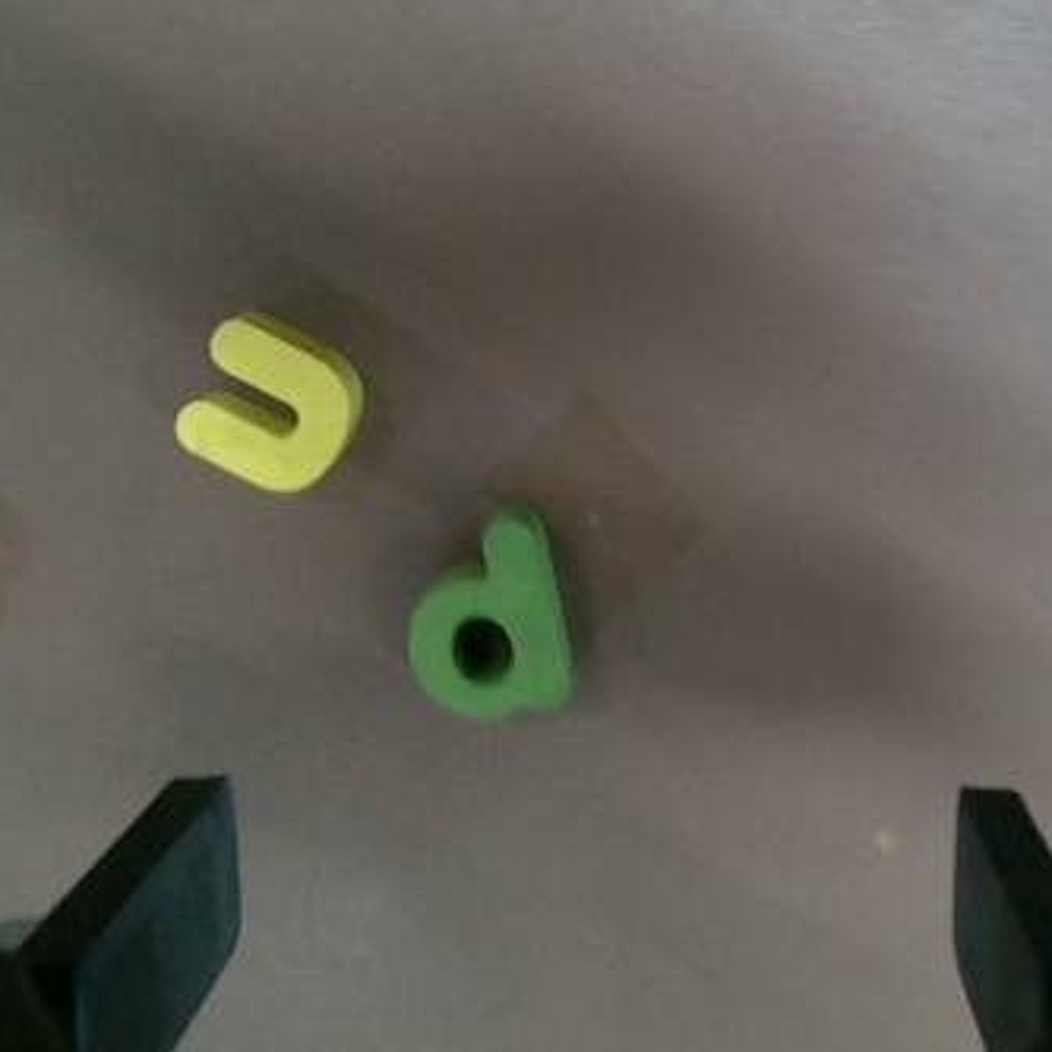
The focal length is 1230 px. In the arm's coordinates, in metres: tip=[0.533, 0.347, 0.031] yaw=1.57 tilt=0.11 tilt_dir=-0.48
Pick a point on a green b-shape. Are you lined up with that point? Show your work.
Green b-shape: pixel (494, 655)
Going straight down, the gripper lands at: (631, 677)
Error right in the image ≈ -0.022 m
Error up in the image ≈ 0.004 m
Image right, in the arm's axes = (cos(yaw), sin(yaw)) = (cos(1.57), sin(1.57)) = (0.001, 1.000)
Image up, in the arm's axes = (-sin(yaw), cos(yaw)) = (-1.000, 0.001)
Move = error right * image right + error up * image up = -0.022 * (0.001, 1.000) + 0.004 * (-1.000, 0.001) = (-0.004, -0.022) m
Goal = tip + move = (0.533, 0.347) + (-0.004, -0.022) = (0.529, 0.325) m
Length of the move = sqrt((-0.004)^2 + (-0.022)^2) = 0.022 m
Lined up (within 0.02 m)? 0.022 >= 0.02, so no
